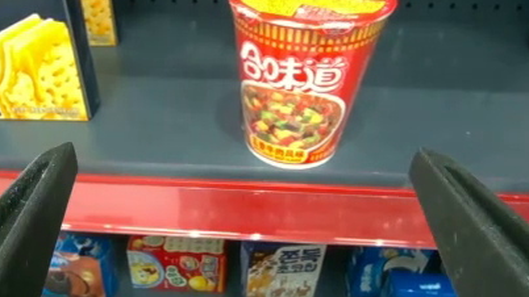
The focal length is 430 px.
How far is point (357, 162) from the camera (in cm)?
29.3
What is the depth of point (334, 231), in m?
0.29
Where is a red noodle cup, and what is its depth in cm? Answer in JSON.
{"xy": [309, 15], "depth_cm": 22.6}
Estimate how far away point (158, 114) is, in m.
0.34
